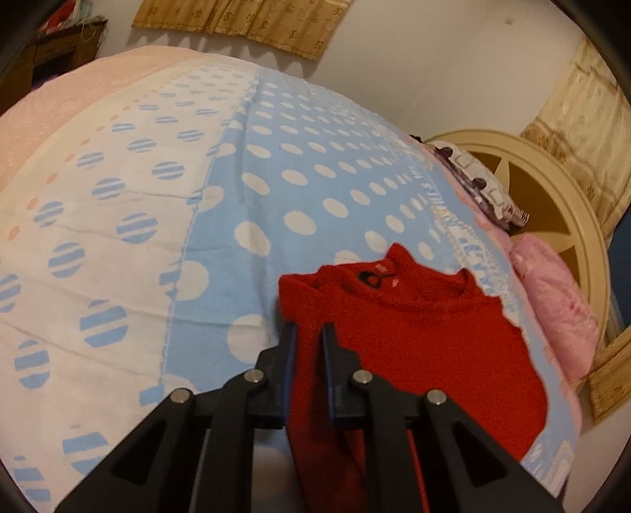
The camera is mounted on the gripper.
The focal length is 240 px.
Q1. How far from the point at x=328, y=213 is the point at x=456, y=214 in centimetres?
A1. 45 cm.

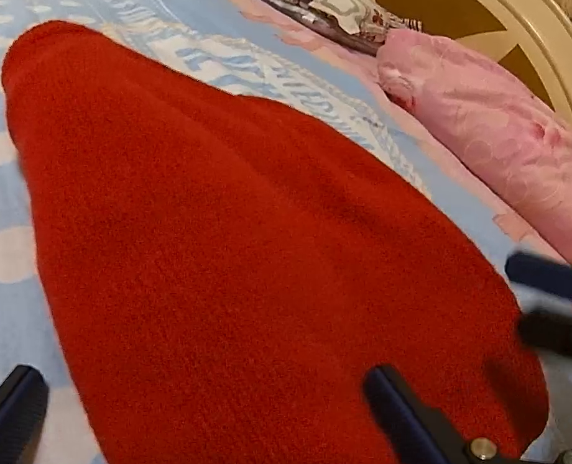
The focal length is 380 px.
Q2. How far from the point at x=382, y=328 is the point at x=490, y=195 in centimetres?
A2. 48 cm.

